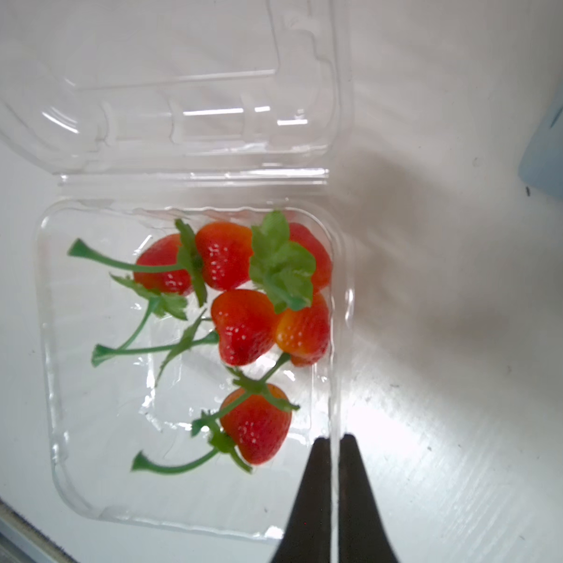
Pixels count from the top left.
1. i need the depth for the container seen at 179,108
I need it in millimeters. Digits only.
147
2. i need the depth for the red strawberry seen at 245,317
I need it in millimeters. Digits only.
118
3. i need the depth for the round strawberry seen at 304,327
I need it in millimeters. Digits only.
116
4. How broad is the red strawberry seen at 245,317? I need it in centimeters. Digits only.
2
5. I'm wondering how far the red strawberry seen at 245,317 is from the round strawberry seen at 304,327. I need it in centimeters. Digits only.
2
